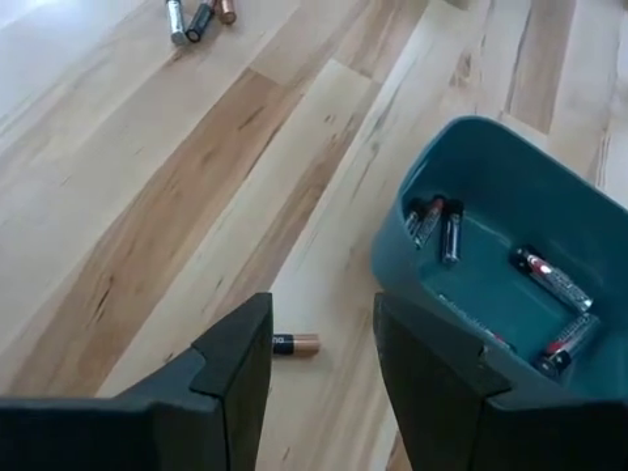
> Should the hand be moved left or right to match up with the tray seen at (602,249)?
Right
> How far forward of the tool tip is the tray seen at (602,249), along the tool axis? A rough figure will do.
About 13 centimetres
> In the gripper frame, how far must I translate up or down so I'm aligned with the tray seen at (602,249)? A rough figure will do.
Down by 3 centimetres
